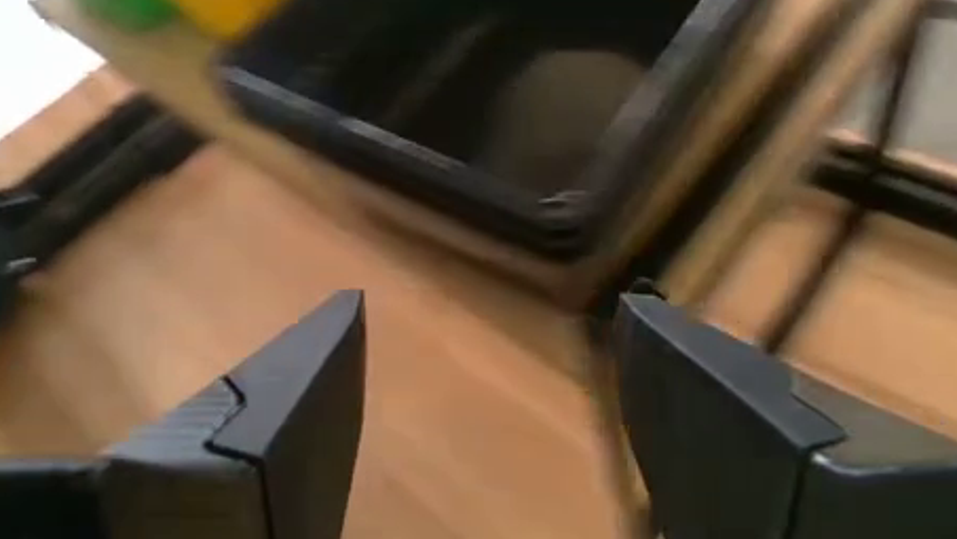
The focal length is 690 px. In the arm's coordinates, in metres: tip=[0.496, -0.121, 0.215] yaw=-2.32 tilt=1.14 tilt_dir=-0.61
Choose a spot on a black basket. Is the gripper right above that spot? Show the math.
Black basket: at (588, 17)
Going straight down, the gripper lands: below the image
Offset right in the image ≈ 0.032 m
Offset up in the image ≈ 0.155 m
Image right, in the arm's axes = (cos(yaw), sin(yaw)) = (cos(-2.32), sin(-2.32)) = (-0.681, -0.732)
Image up, in the arm's axes = (-sin(yaw), cos(yaw)) = (0.732, -0.681)
Move = offset right × image right + offset up × image up = 0.032 × (-0.681, -0.732) + 0.155 × (0.732, -0.681) = (0.092, -0.129) m
New position = tip + move = (0.496, -0.121) + (0.092, -0.129) = (0.588, -0.250) m
Length of the move = √(0.092² + (-0.129)²) = 0.158 m
Lined up (within 0.02 m)? 0.158 ≥ 0.02, so no
